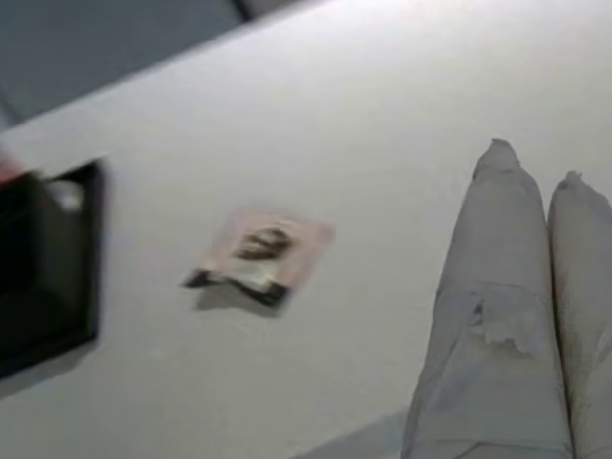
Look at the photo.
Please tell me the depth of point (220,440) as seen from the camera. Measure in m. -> 0.586 meters.
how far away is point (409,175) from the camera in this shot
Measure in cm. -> Close to 69.8 centimeters.
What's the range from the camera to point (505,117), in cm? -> Somewhere near 70.1 centimeters.
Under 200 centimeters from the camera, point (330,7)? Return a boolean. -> True
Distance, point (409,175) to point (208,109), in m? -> Best guess: 0.285 meters.
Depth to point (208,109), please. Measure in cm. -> I'd say 90.5 centimeters.
